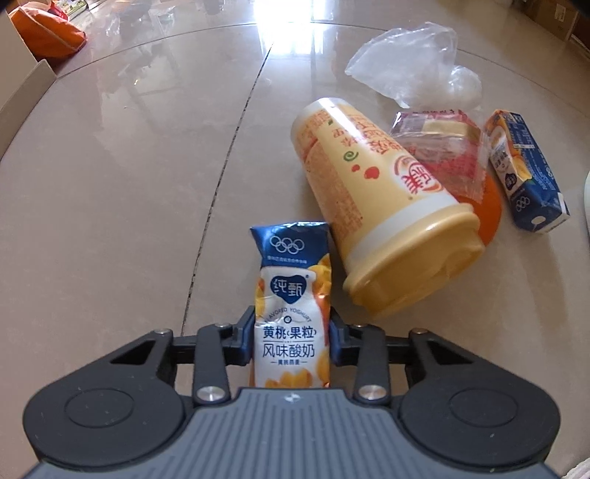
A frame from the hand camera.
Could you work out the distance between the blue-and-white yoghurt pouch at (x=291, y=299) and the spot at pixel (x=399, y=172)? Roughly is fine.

Around 81 mm

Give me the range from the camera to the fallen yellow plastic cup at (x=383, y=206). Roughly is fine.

Around 123 mm

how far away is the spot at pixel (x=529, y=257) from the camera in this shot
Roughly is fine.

Around 179 mm

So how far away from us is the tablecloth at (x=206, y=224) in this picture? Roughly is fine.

I don't see any tablecloth in this image.

